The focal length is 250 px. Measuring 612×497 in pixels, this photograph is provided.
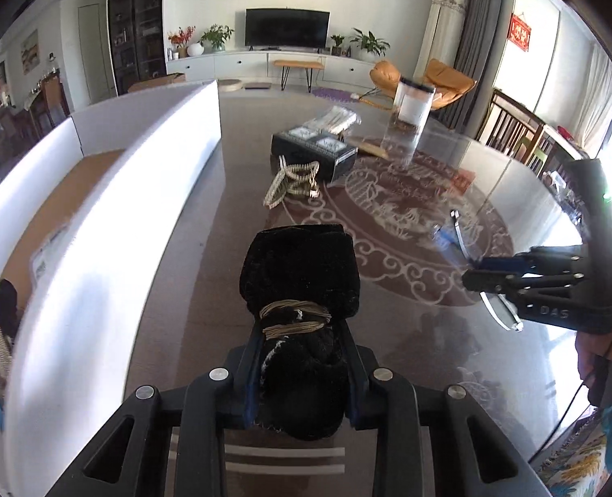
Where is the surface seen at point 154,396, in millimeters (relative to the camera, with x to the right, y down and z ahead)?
(-46, 45, 57)

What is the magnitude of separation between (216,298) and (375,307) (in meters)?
0.129

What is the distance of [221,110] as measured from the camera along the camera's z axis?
17.69 inches

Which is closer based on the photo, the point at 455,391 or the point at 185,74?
the point at 455,391

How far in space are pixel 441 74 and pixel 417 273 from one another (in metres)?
2.419

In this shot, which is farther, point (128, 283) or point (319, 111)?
point (319, 111)

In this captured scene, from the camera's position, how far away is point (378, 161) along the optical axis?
35.5cm

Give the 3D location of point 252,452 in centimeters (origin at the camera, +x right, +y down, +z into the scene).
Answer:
(-3.4, 13.1, 11.9)

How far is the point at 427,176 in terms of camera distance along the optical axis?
352 millimetres

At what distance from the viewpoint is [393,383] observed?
0.066 metres

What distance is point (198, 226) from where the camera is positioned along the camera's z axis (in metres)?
0.233

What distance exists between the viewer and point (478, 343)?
0.599ft

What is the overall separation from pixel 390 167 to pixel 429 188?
6.7 cm

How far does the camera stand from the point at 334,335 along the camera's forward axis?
0.099 meters

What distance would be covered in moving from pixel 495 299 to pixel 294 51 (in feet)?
9.215

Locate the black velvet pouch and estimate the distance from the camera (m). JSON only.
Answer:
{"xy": [300, 266], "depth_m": 0.105}

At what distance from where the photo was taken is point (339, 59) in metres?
2.082

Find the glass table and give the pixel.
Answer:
(174, 307)

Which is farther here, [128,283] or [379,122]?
[379,122]
